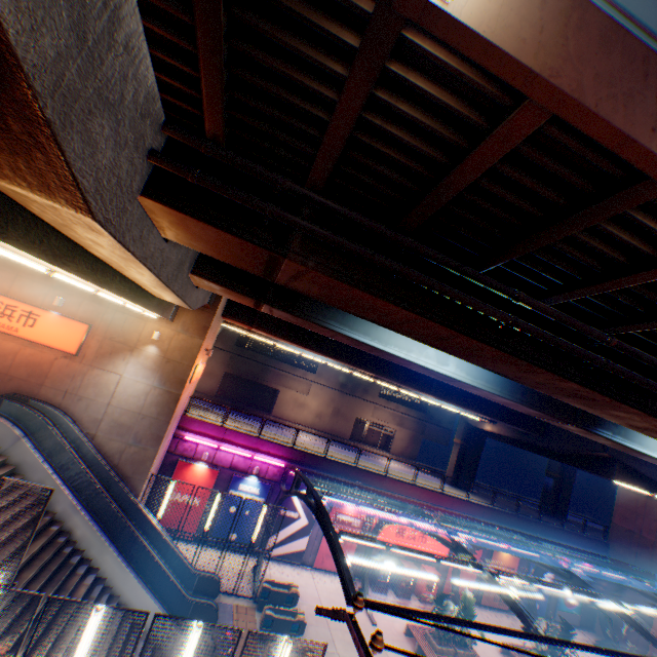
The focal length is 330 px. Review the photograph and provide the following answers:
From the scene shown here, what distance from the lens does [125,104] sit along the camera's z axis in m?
4.02

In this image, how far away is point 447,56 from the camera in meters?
3.47

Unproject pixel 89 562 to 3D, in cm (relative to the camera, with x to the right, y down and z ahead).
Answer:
(-857, 839, 1180)

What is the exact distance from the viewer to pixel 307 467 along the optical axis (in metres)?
22.6

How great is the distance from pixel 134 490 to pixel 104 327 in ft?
27.0

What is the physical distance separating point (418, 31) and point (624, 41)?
2.14 meters

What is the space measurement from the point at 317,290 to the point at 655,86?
5.49 metres

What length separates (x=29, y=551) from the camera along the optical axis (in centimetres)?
1000

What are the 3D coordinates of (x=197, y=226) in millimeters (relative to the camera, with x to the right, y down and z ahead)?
(-2311, -1804, 5801)

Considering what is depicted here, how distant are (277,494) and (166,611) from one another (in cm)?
985

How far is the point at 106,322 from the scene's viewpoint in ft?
54.3

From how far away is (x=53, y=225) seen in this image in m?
5.69

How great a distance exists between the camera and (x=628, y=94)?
3.36 metres

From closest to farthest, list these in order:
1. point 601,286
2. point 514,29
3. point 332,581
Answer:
point 514,29, point 601,286, point 332,581

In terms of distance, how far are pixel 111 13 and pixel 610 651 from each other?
814 inches

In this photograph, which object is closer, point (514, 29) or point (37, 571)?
point (514, 29)

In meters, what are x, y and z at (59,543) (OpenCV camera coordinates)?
(-9.13, 7.29, 11.13)

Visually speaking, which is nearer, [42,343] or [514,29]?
[514,29]

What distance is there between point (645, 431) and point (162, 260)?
14378mm

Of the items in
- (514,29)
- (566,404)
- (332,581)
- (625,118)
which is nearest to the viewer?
(514,29)

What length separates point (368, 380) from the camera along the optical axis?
46.3 m

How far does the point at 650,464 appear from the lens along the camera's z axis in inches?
794

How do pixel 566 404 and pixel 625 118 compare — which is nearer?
pixel 625 118
